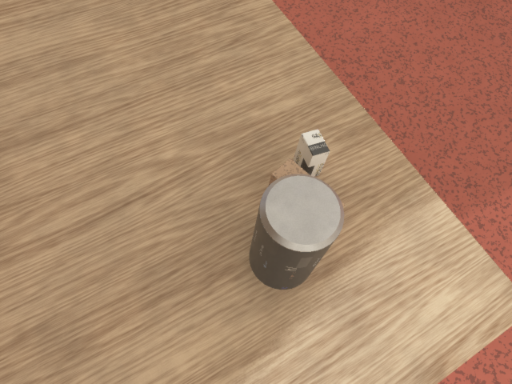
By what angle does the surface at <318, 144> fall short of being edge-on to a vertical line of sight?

about 90 deg

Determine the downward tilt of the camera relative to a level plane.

about 62 deg

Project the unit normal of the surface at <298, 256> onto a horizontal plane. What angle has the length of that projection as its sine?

about 90 deg

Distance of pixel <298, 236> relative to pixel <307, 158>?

about 0.152 metres

